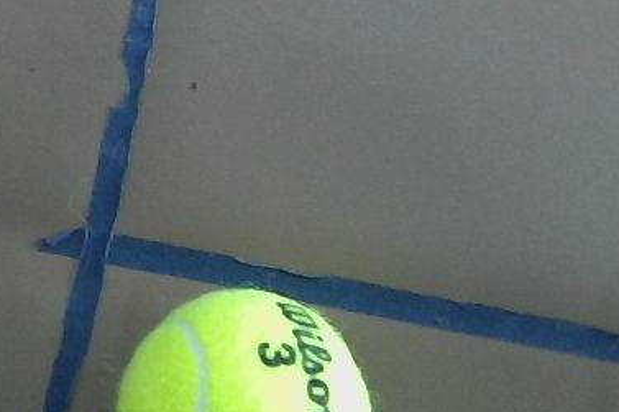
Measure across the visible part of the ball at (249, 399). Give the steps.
Real size ≈ 6.4 cm
Edges: (119, 399), (368, 399)
Size in pixels = 368 - 119 = 249 px
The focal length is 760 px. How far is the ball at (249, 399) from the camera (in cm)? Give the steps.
Depth = focal length · real size / size in pixels = 760 · 6.4 / 249 = 19.5 cm
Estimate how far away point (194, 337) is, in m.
0.192
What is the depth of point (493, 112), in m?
0.253
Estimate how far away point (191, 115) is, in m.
0.254
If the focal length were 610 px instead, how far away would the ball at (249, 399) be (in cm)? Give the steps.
Depth = focal length · real size / size in pixels = 610 · 6.4 / 249 = 15.7 cm
